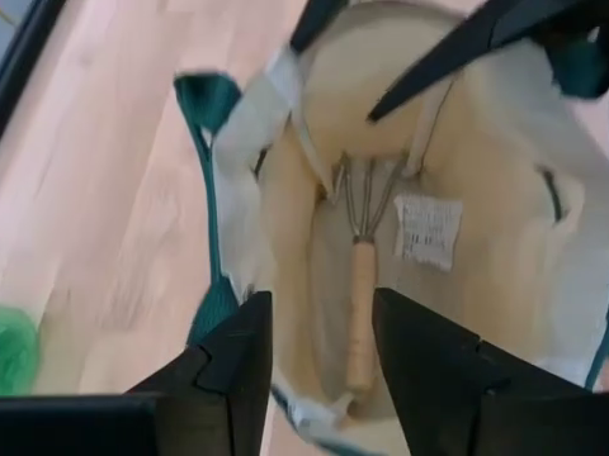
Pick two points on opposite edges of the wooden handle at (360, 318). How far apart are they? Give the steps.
Real size ~ 10.0 cm
Edge pixels: (360, 395), (362, 241)
Size in the image = sqrt((362 - 360)**2 + (395 - 241)**2) = 154 px
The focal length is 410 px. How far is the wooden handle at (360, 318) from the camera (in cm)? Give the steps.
Distance from the camera = focal length * real size / size in the image = 410 * 10.0 / 154 = 26.6 cm
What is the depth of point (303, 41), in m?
0.125
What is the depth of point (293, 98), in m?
0.195
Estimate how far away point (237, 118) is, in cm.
17.5
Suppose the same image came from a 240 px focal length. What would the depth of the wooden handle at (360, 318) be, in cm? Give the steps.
Distance from the camera = focal length * real size / size in the image = 240 * 10.0 / 154 = 15.6 cm
